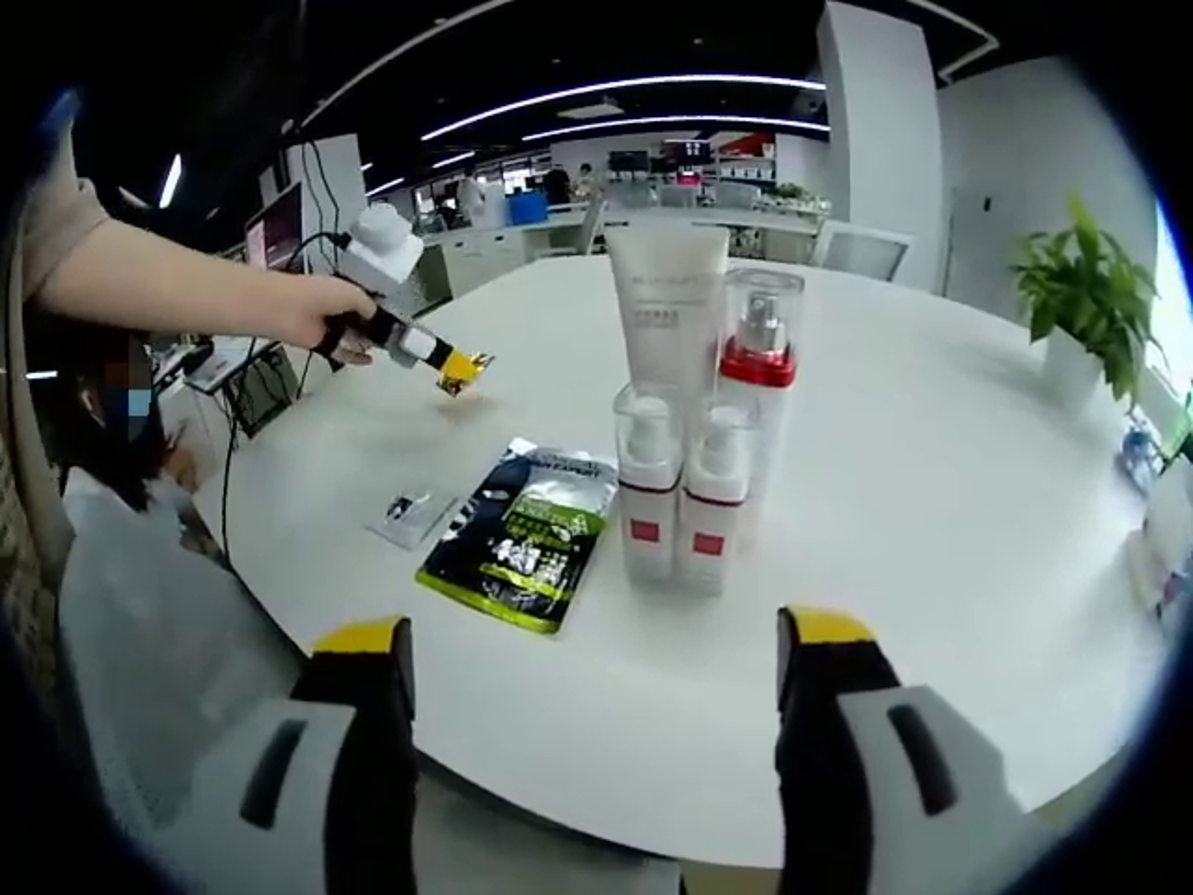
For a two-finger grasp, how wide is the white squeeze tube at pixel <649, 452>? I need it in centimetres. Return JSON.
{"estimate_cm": 2.7}
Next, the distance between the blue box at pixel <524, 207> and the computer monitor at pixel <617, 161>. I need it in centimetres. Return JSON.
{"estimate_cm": 269.9}
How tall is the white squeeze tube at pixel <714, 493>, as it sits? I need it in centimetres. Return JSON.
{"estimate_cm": 11.8}
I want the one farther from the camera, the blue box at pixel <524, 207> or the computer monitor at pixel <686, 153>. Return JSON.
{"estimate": "computer monitor"}
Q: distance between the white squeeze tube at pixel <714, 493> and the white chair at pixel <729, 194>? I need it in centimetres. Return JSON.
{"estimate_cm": 481.3}
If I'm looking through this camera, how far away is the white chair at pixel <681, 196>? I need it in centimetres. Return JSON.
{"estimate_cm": 346.6}
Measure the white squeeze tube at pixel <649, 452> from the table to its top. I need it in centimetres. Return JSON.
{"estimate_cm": 12.0}
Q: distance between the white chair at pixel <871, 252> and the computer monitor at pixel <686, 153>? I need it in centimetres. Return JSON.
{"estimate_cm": 404.6}
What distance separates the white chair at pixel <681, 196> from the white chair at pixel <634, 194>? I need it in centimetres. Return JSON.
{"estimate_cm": 53.3}
